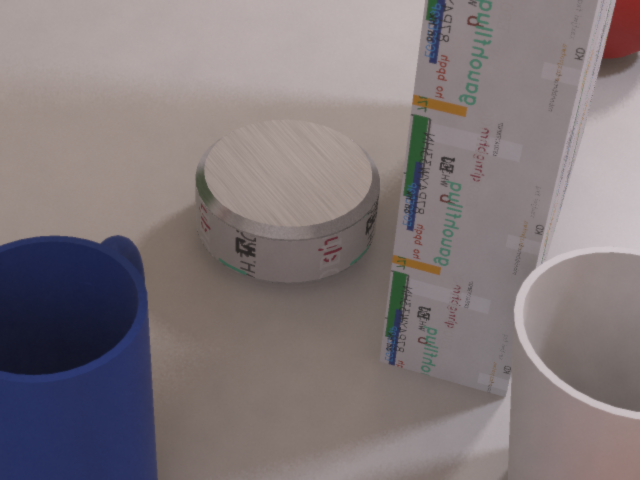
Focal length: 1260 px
(1) What's the z-distance of the mug near x=66, y=330 from the camera in mm?
Solution: Around 452 millimeters.
(2) I need the actual distance from pixel x=348, y=103 to the mug near x=66, y=330, not the on-screen one. Answer in mm.
Solution: Around 269 millimeters.
(3) What's the distance from my viewpoint to pixel x=50, y=429 in mm?
Solution: Around 393 millimeters.
